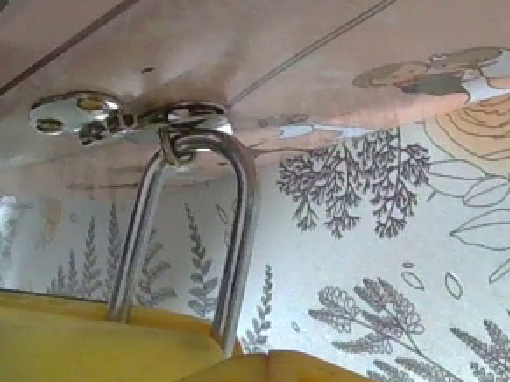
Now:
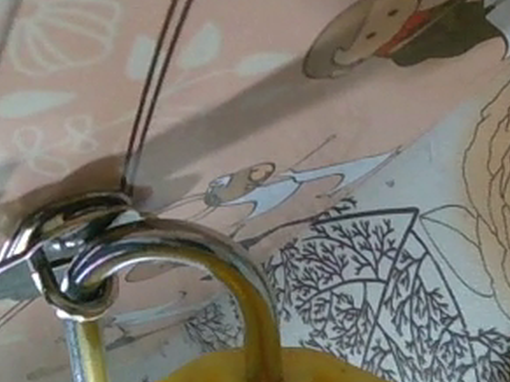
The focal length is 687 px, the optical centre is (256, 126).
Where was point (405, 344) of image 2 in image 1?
[357, 154]
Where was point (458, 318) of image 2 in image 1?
[396, 136]
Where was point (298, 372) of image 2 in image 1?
on the gripper
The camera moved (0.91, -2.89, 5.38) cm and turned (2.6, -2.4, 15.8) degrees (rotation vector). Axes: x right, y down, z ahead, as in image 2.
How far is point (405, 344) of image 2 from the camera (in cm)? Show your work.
Same point in image 1: (357, 154)
Lens distortion: small
With the camera's turn undone = (357, 154) rotated by (-2.6, 2.4, -15.8) degrees = (395, 152)
Parallax in y = 152 − 344 = -192 px
Pixels from centre = 152 − 126 = 26 px
Depth = (focal length × move down − pixels from centre × move ahead) ÷ parallax = (687 × (-2.89) − 26 × 5.38) ÷ (-192) = (-1985.43 − 139.88) ÷ (-192) = -2125.31 ÷ (-192) = 11.1 cm
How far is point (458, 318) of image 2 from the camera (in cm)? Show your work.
Same point in image 1: (396, 136)
Lens distortion: small
With the camera's turn undone = (396, 136) rotated by (-2.6, 2.4, -15.8) degrees = (428, 124)
Parallax in y = 124 − 318 = -194 px
Pixels from centre = 124 − 126 = -2 px
Depth = (focal length × move down − pixels from centre × move ahead) ÷ parallax = (687 × (-2.89) − (-2) × 5.38) ÷ (-194) = (-1985.43 − (-10.76)) ÷ (-194) = -1974.67 ÷ (-194) = 10.2 cm
